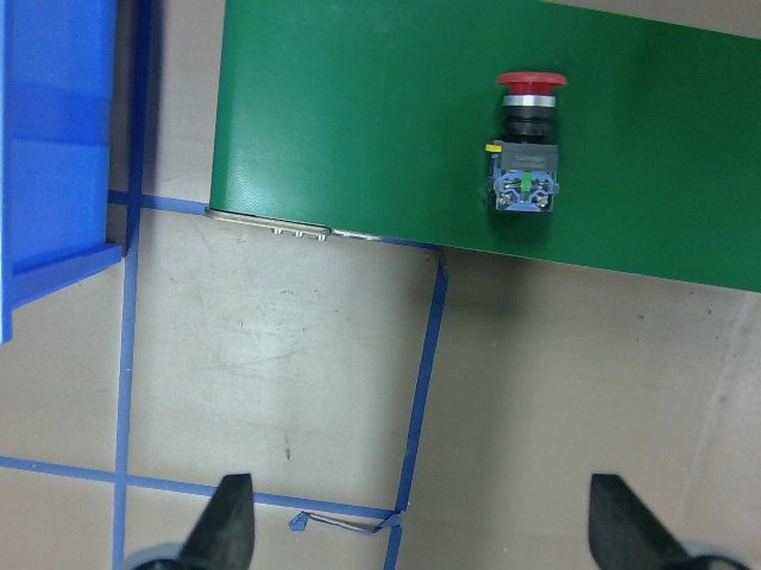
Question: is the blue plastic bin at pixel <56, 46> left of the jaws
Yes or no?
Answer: yes

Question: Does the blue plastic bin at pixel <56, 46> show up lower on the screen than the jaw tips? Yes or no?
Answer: No.

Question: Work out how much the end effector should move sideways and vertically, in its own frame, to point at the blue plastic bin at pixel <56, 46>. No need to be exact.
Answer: Move 0.20 m to the left and 0.18 m up.

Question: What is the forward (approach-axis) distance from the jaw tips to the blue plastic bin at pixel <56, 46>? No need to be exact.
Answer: Looks like 0.18 m.

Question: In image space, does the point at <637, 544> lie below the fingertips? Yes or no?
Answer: Yes.

